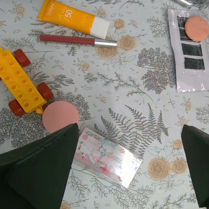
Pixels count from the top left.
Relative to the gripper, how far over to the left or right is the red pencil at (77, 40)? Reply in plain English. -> From here, 9.1 centimetres to the left.
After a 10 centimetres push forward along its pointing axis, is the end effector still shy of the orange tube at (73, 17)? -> Yes.
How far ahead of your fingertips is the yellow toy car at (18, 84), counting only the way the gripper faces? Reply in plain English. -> It's 11.9 centimetres.
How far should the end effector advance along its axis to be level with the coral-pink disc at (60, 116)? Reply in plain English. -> It's 9.5 centimetres.
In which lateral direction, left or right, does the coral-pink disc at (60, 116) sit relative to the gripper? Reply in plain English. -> For the coral-pink disc at (60, 116), it's left.
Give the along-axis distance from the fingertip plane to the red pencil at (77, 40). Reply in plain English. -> Something like 20.9 centimetres.
